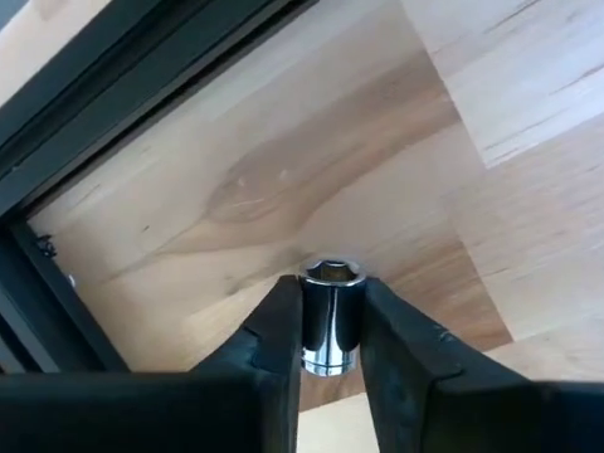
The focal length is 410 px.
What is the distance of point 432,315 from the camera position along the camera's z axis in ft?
0.337

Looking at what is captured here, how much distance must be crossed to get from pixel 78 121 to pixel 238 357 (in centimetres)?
6.9

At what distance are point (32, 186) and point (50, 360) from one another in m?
0.049

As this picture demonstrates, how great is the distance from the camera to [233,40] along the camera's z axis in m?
0.088

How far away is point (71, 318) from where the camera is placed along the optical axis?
0.119 metres

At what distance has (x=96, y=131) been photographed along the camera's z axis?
9.5 cm

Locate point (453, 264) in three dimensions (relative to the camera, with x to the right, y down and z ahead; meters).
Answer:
(0.036, 0.009, 0.098)

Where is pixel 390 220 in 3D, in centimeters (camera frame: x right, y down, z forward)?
(2.1, -0.1, 9.8)

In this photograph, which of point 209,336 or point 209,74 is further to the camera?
point 209,336

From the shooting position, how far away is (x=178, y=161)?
0.104 meters

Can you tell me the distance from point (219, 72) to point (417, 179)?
0.171 feet

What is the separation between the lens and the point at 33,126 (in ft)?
0.313

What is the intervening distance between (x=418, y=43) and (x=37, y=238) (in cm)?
11.7

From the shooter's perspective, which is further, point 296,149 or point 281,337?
point 296,149

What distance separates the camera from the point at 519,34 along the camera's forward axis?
0.267 ft

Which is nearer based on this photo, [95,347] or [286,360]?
[286,360]

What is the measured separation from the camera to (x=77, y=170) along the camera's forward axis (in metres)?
0.111

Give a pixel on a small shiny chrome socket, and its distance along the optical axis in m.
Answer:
(330, 315), 0.092 m
